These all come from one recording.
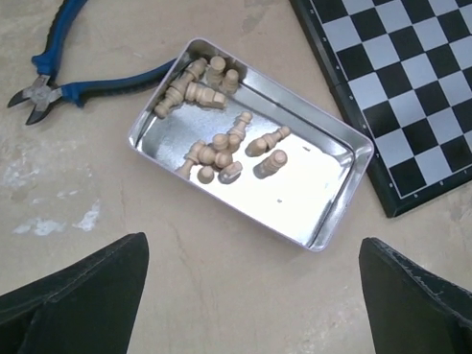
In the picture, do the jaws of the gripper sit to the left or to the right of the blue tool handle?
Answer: right
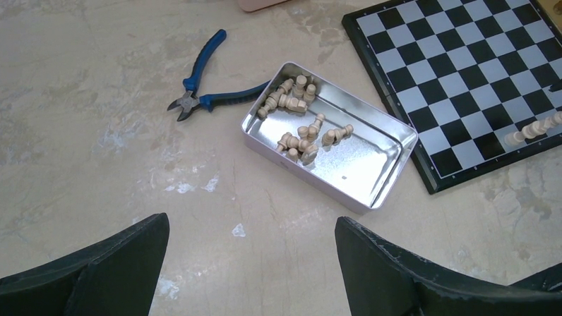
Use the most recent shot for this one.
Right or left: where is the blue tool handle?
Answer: left
